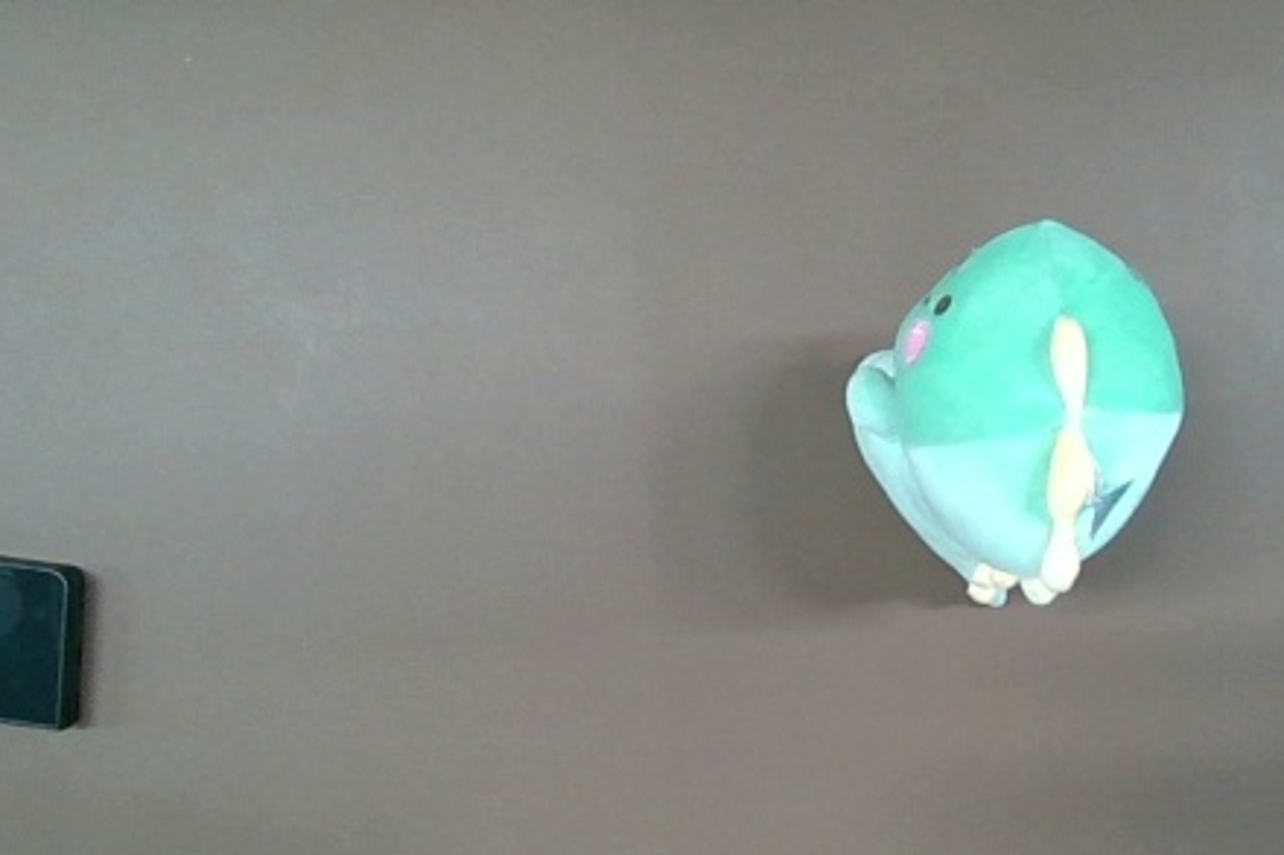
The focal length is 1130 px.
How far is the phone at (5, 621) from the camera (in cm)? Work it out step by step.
Actual size ≈ 8.5 cm
Endpoints: (0, 722), (9, 559)
Apparent size = √((9 − 0)² + (722 − 559)²) = 163 px
Distance from the camera = focal length × actual size ÷ apparent size = 1130 × 8.5 ÷ 163 = 58.9 cm
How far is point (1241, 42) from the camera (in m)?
0.538
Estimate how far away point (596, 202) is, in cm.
55.4
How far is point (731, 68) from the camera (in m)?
0.546
